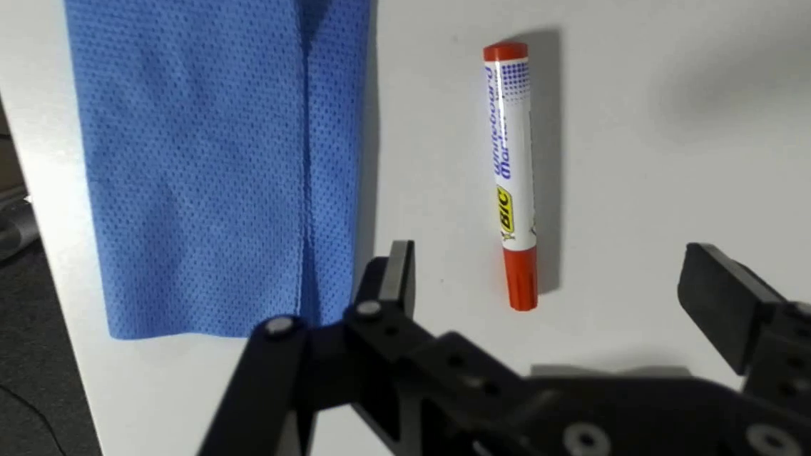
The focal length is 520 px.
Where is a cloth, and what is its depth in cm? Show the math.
Location: (207, 156)
Edge pixels: (82, 144), (362, 154)
Apparent span = sqrt((362 - 82)^2 + (154 - 144)^2) = 280 px
Real span: about 12.9 cm
Distance from the camera = focal length * real span / apparent span = 520 * 12.9 / 280 = 24.0 cm
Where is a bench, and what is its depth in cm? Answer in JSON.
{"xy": [641, 178], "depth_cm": 26.4}
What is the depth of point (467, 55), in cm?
24.2
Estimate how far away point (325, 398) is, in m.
0.11
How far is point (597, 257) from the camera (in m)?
0.28
